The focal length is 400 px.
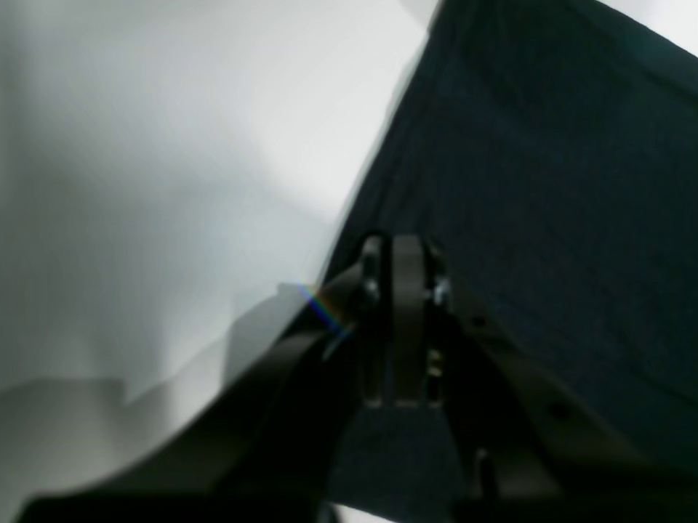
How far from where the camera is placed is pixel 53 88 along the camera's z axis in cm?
20.2

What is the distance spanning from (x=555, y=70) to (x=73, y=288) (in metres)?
0.27

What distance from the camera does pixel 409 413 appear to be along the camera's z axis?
0.16 m

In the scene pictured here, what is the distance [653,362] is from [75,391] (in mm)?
253

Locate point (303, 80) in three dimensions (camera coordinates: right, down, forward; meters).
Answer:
(-0.023, -0.095, 0.212)

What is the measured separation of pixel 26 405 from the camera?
0.16 metres

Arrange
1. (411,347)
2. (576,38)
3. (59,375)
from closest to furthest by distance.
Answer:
(411,347)
(59,375)
(576,38)

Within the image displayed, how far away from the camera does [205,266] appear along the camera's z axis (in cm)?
17.9

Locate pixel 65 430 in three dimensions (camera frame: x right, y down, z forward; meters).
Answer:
(-0.104, 0.063, 0.158)

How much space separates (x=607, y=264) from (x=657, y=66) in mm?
149

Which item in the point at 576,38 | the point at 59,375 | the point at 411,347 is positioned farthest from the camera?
the point at 576,38

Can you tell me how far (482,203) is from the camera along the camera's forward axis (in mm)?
195

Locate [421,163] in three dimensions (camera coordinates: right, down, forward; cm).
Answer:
(3.7, -5.0, 20.0)

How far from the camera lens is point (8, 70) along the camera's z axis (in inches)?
7.98

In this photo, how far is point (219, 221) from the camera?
0.19m

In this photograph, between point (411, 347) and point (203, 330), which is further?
point (203, 330)

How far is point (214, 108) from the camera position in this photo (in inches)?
8.01

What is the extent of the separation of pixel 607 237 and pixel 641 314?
0.140 ft

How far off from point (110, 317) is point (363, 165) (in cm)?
12.8

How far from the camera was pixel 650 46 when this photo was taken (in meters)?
0.24

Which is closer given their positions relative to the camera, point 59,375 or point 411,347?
point 411,347

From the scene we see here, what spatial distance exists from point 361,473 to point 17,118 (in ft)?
0.72
